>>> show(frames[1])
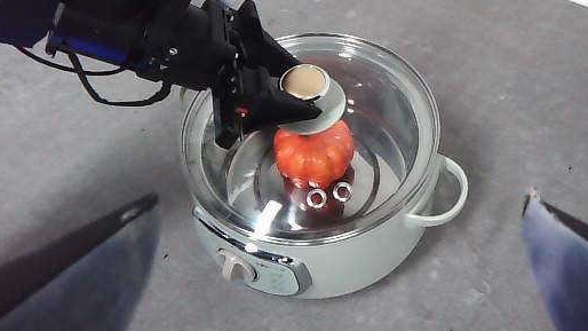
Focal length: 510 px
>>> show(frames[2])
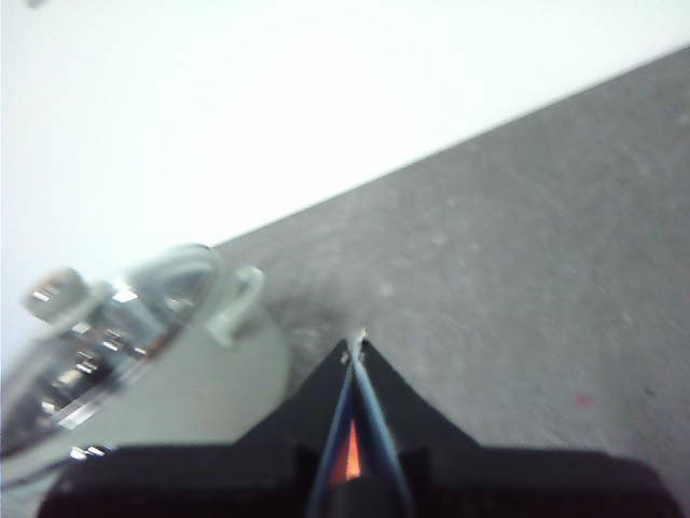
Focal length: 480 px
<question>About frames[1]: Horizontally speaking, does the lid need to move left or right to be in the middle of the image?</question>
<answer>Left.</answer>
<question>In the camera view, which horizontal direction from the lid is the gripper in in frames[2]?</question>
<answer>Right.</answer>
